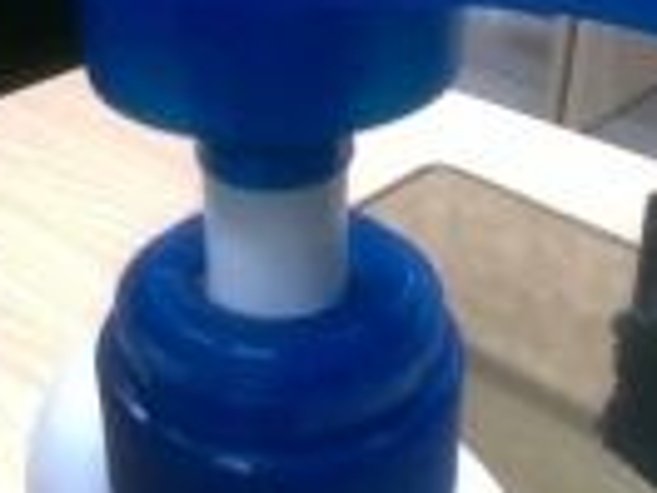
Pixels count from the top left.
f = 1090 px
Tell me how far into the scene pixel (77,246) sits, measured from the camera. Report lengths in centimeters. Maybe 51.9 centimeters.
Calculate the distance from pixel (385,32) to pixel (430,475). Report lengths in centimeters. roughly 4.4 centimeters
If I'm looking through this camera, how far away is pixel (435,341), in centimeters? I'd say 10.1 centimeters.
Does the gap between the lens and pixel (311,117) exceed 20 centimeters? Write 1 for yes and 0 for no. 0
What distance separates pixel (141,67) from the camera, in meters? It's roughly 0.081 meters from the lens.
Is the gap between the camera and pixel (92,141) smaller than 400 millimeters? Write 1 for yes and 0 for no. 0
